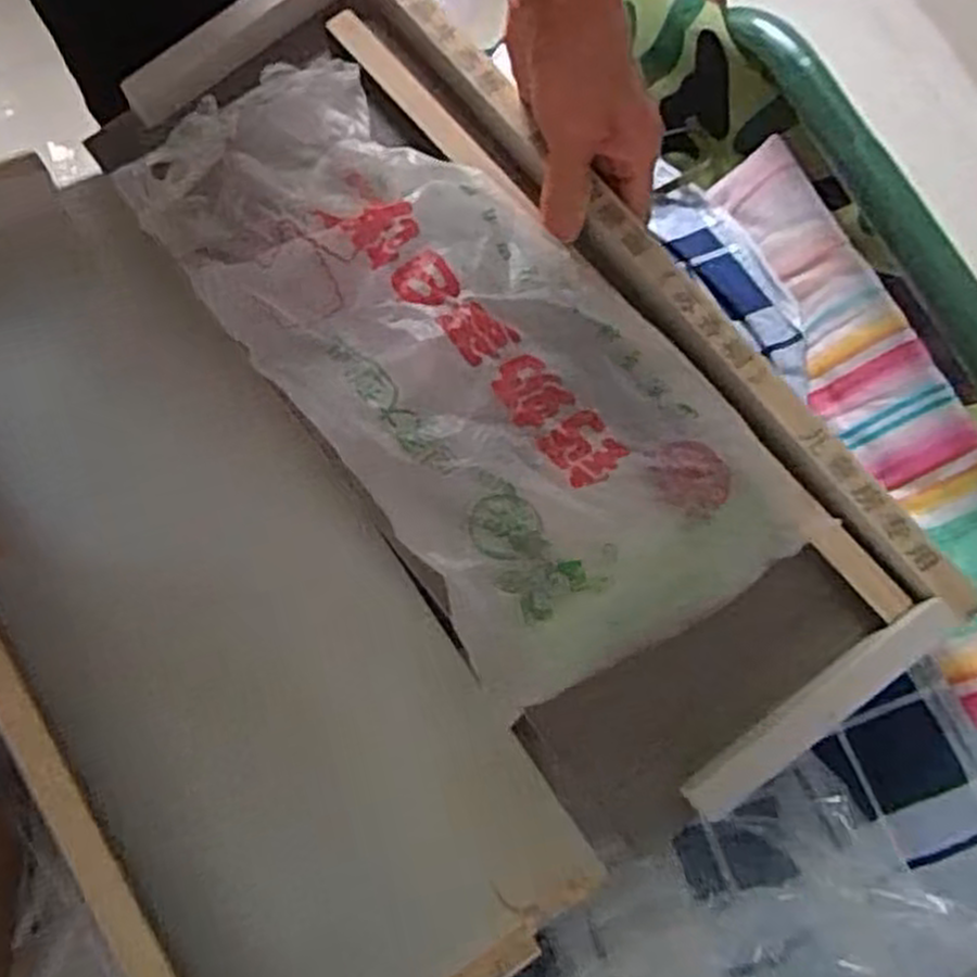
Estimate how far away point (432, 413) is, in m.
0.403
